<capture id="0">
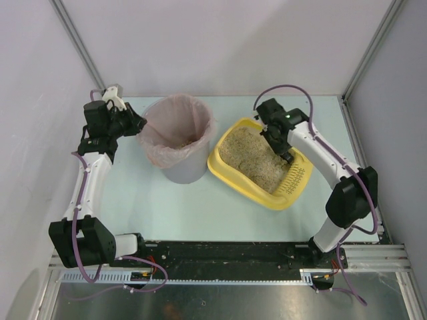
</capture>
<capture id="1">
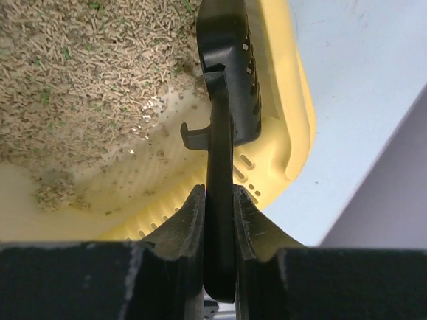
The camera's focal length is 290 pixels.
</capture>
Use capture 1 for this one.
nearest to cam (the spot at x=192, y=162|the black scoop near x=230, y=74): black scoop near x=230, y=74
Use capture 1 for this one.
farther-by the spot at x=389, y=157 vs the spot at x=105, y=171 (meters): 0.14
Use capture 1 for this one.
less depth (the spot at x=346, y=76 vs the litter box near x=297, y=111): litter box near x=297, y=111
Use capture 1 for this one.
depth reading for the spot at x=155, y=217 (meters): 0.25
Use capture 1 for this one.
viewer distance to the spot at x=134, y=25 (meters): 0.22
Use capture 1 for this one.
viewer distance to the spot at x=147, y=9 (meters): 0.22
